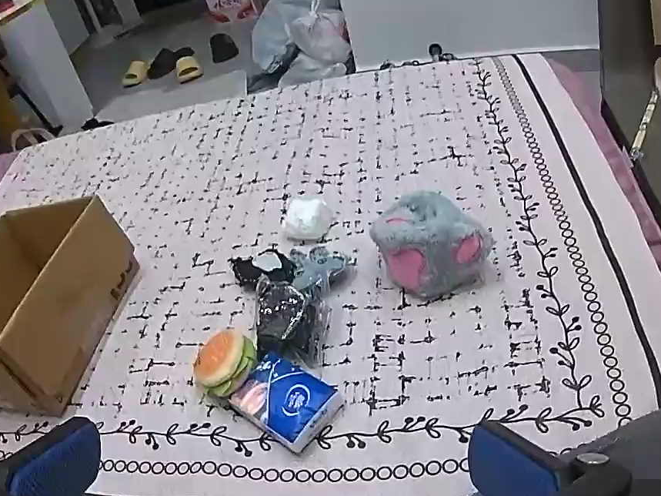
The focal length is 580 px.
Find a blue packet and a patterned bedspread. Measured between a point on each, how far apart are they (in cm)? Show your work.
Blue packet: pixel (280, 397), depth ≈ 41.1 cm
Patterned bedspread: pixel (571, 341), depth ≈ 38.8 cm
Difference in the image plane ≈ 22.0 cm
Depth difference = 41.1 - 38.8 = 2.3 cm
Straight-line distance = √(difference in the image plane² + depth difference²) = √(22.0² + 2.3²) = 22.1 cm
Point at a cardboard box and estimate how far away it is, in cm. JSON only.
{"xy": [11, 334], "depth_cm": 42.3}
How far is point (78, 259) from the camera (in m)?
0.50
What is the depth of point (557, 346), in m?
0.39
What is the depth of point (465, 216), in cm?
44.6
